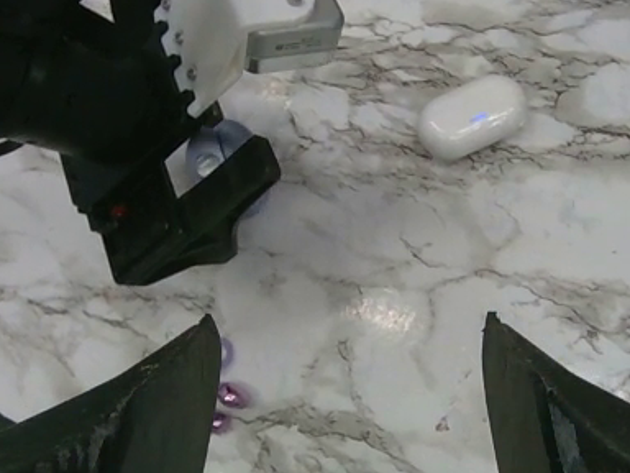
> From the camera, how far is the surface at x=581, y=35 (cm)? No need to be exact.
Depth: 40 centimeters.
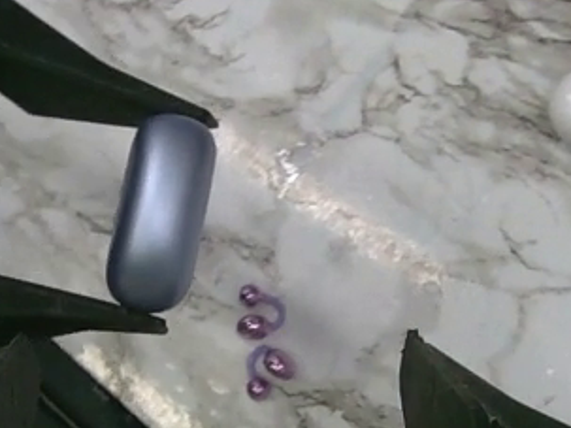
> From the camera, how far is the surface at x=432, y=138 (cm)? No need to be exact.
Depth: 40 centimeters.
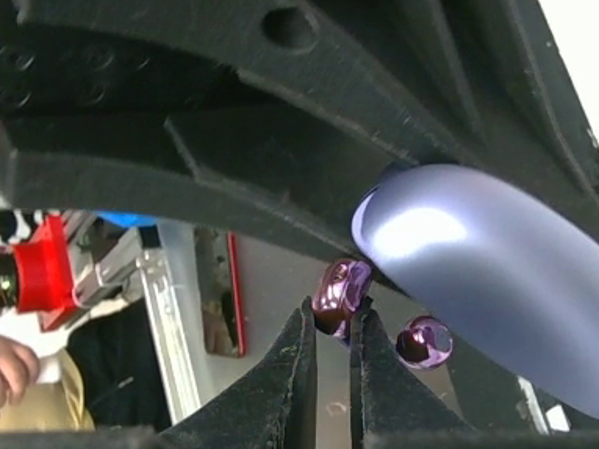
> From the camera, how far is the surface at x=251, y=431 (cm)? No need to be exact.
Depth: 8 centimeters.
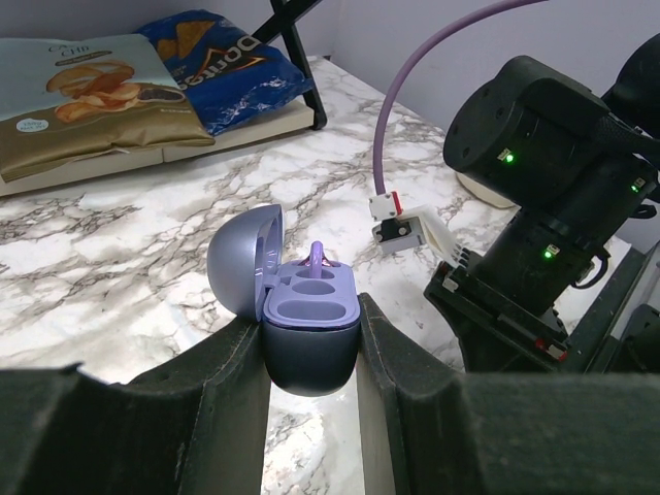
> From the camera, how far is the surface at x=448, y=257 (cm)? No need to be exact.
Depth: 28 centimeters.
